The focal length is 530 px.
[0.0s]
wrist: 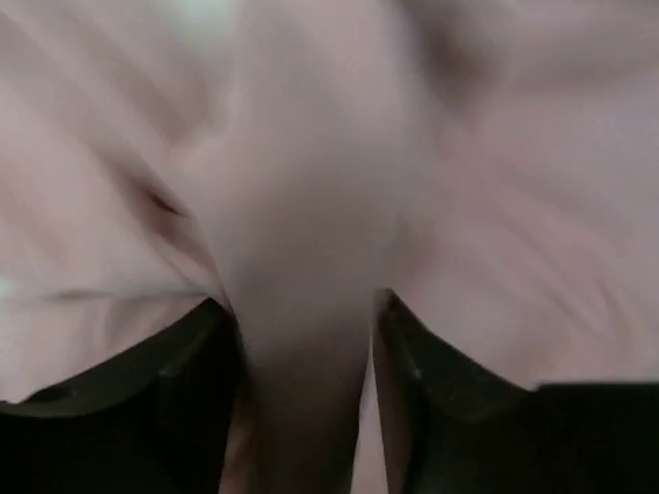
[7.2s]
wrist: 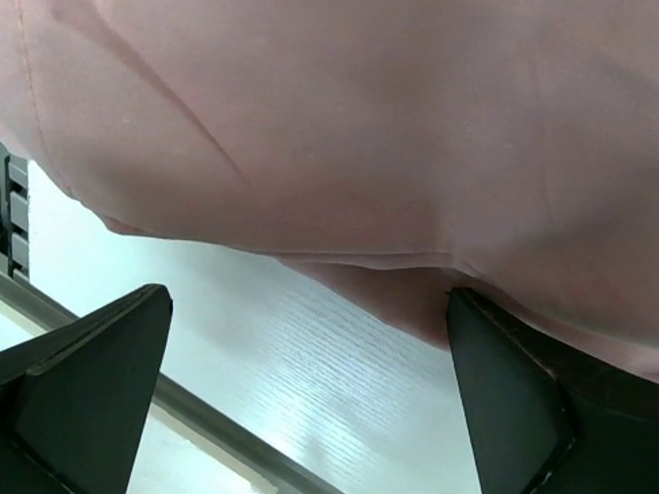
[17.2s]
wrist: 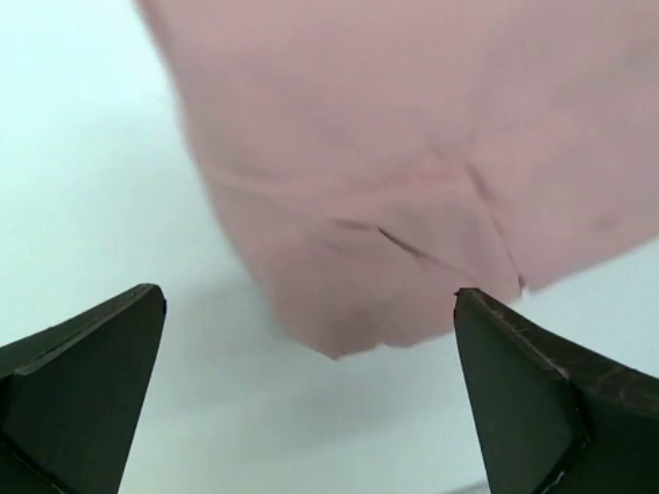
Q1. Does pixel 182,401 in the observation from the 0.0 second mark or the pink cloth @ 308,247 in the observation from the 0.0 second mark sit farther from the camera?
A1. the pink cloth @ 308,247 in the observation from the 0.0 second mark

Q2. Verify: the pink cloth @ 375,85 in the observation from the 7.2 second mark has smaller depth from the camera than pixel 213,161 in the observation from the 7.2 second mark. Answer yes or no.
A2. yes

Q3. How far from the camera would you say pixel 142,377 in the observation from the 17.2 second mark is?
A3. approximately 13.7cm

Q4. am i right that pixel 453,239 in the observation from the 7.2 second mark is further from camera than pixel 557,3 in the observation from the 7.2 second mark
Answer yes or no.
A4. yes

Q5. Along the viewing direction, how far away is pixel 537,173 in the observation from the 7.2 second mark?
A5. approximately 11.4cm

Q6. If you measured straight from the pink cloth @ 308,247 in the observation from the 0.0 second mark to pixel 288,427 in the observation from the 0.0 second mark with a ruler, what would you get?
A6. approximately 5.0cm

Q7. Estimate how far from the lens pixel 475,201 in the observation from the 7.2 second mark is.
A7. approximately 12.4cm

